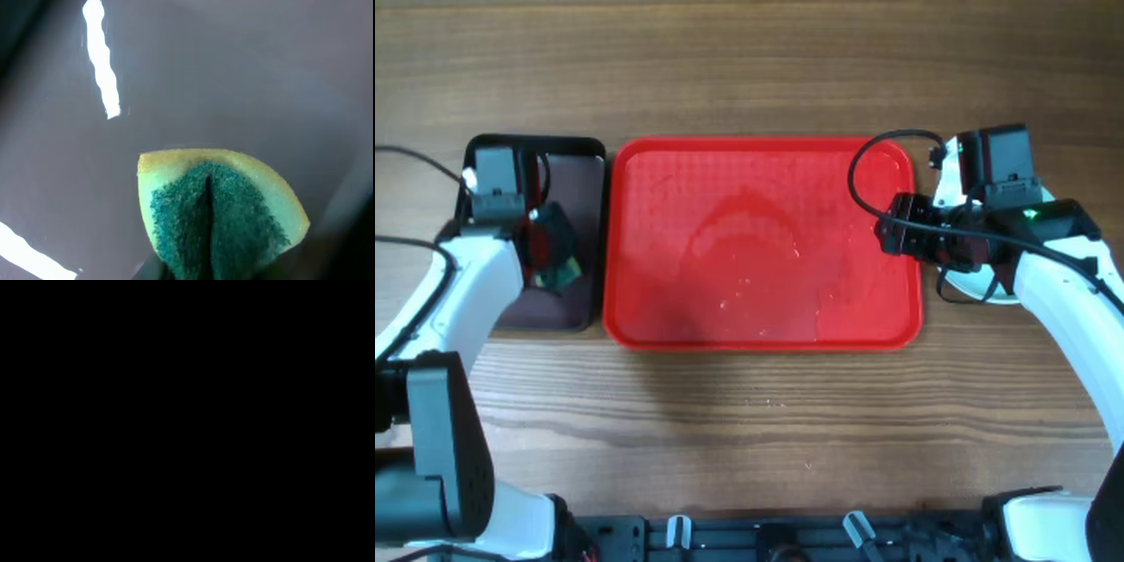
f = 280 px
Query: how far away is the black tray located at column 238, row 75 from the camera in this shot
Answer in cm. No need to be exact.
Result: 13
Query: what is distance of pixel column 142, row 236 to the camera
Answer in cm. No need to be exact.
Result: 13
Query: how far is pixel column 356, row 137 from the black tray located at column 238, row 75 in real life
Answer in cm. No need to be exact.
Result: 6
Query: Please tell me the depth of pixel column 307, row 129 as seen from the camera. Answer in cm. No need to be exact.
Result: 13
